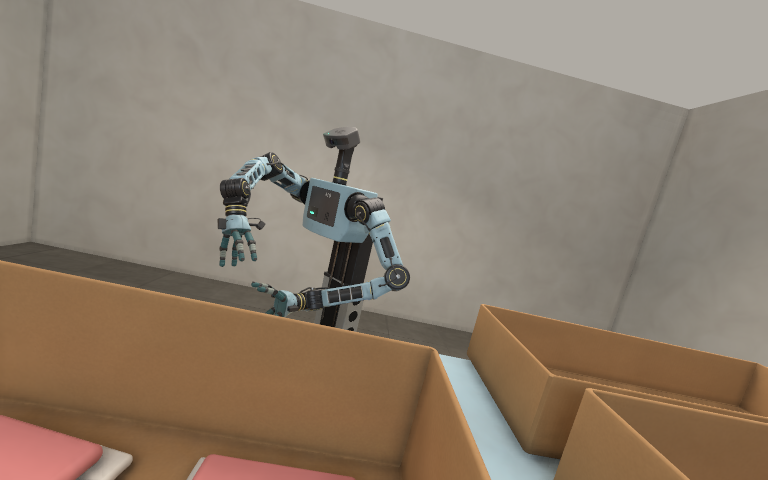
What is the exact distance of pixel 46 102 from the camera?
3.170 meters

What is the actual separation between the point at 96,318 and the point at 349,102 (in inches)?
123.63

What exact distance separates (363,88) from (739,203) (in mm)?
3611

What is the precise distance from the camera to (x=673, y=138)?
349.9cm

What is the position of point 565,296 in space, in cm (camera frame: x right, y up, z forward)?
(214.2, -66.7, 373.3)

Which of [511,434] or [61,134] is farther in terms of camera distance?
[61,134]

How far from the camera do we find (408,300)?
365.7 centimetres

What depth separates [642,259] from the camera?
11.858 feet

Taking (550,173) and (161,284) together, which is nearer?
(161,284)

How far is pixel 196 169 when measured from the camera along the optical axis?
10.931 ft

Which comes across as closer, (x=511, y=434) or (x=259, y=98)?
(x=511, y=434)

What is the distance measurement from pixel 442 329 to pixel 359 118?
98.68 inches

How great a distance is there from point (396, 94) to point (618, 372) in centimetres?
298.9

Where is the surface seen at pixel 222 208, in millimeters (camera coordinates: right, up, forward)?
(-1738, 339, 3406)

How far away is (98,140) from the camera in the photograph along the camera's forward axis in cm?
324.6

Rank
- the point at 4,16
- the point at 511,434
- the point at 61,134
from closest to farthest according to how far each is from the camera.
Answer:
the point at 511,434 < the point at 4,16 < the point at 61,134

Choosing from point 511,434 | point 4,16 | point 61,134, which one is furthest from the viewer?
point 61,134

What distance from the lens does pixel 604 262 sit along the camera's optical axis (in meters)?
3.689

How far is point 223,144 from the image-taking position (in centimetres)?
330.5

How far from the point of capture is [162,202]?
11.053ft

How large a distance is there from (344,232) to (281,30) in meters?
2.931

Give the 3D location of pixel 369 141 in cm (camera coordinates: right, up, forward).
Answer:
(-15.4, 104.7, 336.4)

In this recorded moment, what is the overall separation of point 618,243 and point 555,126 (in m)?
1.549
